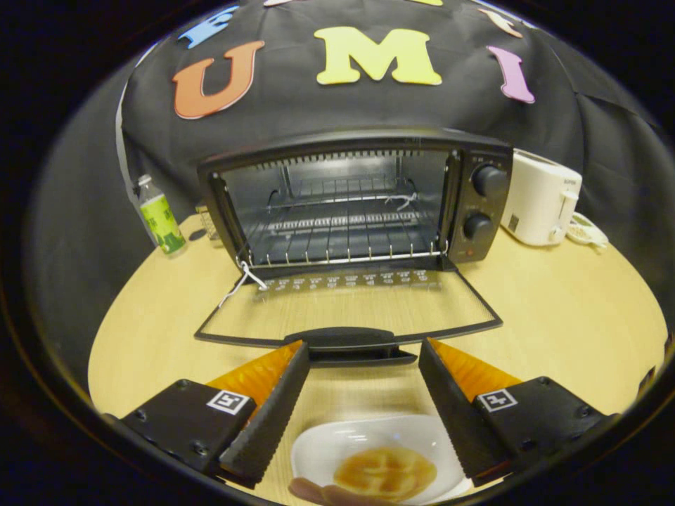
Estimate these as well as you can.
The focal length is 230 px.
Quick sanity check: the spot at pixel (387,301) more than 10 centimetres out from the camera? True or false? true
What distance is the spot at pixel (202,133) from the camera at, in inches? Somewhere near 18.8 inches.
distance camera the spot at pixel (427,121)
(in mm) 476 millimetres or so.
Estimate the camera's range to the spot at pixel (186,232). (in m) Approximately 0.509 metres.
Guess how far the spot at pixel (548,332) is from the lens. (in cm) I'd say 16.6 centimetres.
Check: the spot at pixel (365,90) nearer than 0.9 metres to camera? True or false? true
